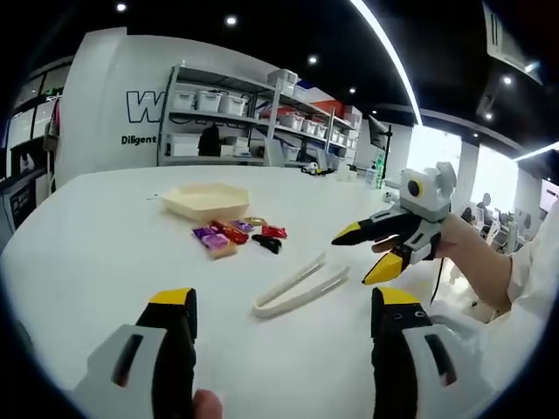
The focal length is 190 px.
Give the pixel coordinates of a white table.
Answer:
[87,253]

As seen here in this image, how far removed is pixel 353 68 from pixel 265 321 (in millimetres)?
4172

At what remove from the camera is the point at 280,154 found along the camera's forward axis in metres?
2.07

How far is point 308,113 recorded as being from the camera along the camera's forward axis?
3.41 metres

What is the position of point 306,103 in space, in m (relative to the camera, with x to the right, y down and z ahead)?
(0.396, -1.831, 2.811)

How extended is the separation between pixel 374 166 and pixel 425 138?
4.83 m

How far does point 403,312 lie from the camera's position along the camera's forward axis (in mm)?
68

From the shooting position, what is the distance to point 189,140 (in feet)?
6.28

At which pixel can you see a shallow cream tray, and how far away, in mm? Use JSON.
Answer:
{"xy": [206, 202], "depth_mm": 417}

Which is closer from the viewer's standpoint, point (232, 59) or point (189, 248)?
point (189, 248)

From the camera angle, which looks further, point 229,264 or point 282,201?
point 282,201

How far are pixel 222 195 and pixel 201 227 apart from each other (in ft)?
0.59

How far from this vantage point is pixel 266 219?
1.282 ft

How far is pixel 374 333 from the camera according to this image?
0.07 meters

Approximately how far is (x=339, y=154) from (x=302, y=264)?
452.5 centimetres

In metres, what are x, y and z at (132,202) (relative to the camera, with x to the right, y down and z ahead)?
(-0.377, -0.017, 0.346)

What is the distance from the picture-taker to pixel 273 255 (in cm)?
26.6

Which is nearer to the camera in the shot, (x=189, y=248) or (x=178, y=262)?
(x=178, y=262)

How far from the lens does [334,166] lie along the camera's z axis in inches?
146.12
